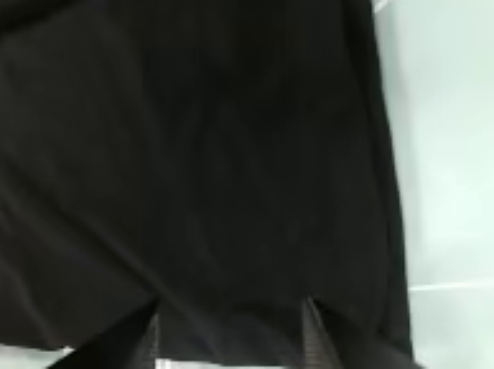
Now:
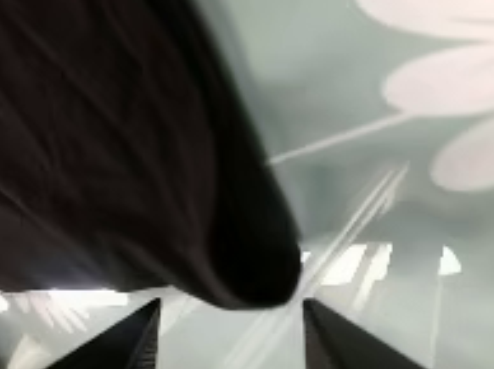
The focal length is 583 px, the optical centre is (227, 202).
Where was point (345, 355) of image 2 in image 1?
on the gripper
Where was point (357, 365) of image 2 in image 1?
on the gripper
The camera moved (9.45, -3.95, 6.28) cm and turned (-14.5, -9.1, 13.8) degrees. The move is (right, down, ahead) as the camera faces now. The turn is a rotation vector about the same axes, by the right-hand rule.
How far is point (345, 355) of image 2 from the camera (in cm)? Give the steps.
Match in image 1: it moves with the camera, so can't triangulate
Estimated depth ~ 15.0 cm
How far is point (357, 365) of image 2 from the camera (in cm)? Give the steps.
Match in image 1: it moves with the camera, so can't triangulate
Estimated depth ~ 14.2 cm
